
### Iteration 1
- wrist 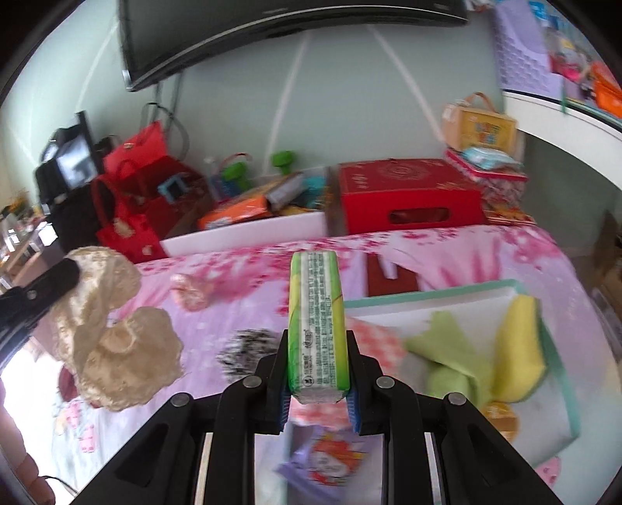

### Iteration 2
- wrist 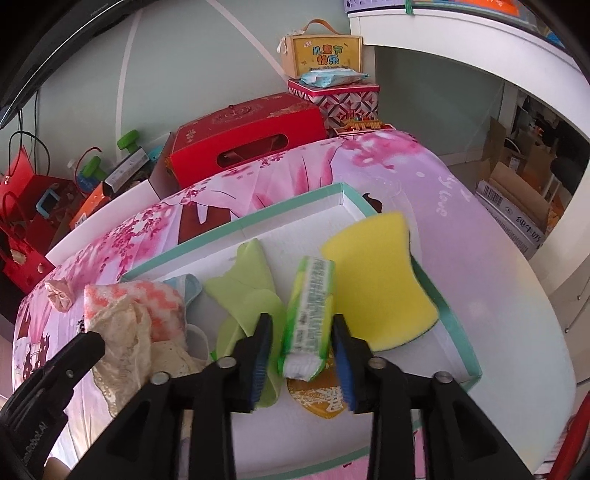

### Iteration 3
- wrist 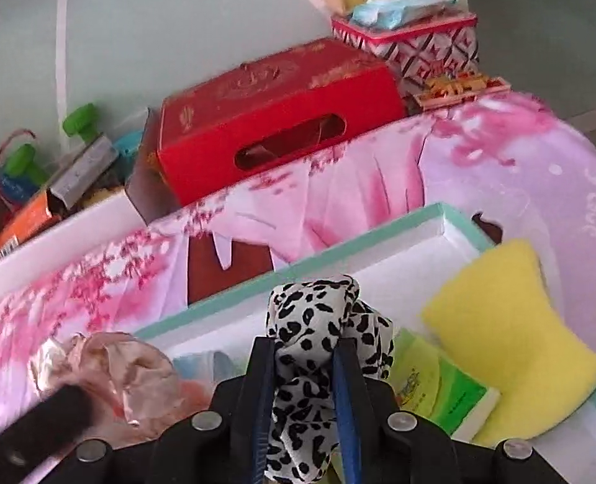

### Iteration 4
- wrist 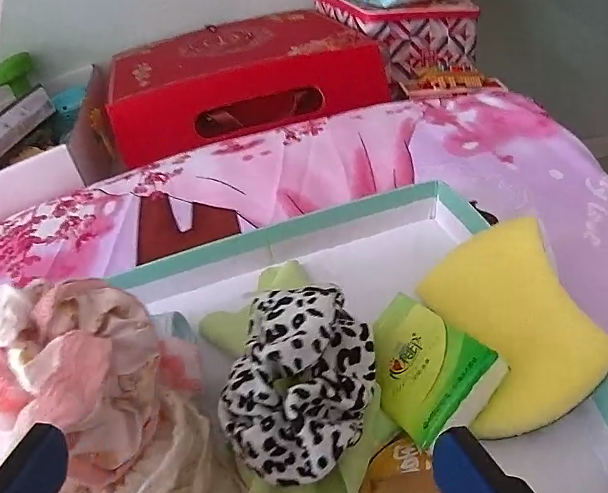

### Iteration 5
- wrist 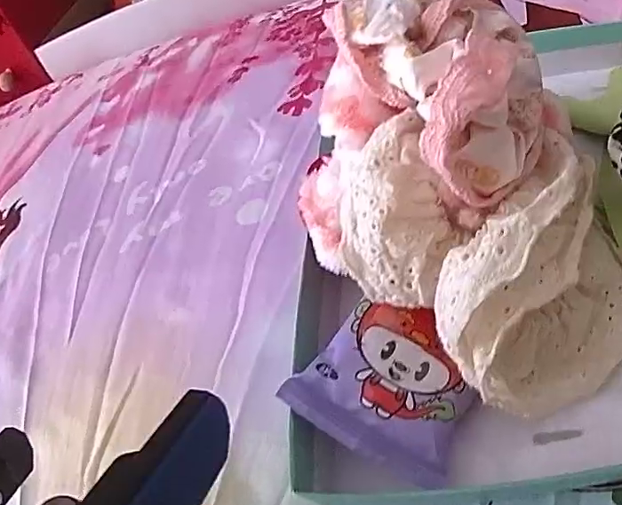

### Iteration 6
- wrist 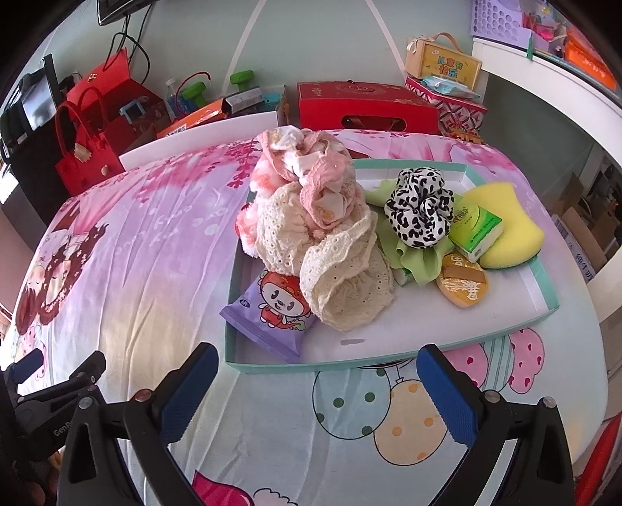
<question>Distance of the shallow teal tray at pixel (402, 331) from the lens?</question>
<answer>6.9 in.</answer>
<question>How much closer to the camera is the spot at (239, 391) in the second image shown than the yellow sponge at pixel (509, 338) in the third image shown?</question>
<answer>3.5 in.</answer>
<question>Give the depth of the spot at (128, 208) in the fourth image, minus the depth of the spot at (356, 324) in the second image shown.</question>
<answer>8.6 in.</answer>
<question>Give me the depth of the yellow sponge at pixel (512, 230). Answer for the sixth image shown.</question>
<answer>6.6 in.</answer>
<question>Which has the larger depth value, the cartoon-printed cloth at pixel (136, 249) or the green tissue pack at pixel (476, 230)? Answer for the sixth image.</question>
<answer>The cartoon-printed cloth.</answer>
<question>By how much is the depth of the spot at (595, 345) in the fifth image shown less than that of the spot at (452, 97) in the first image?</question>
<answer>11.9 in.</answer>
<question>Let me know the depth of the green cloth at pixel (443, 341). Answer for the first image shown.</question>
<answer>8.6 in.</answer>
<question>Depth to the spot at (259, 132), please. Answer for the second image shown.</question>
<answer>16.0 in.</answer>
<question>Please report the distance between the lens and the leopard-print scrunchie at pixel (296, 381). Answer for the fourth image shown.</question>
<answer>6.0 in.</answer>
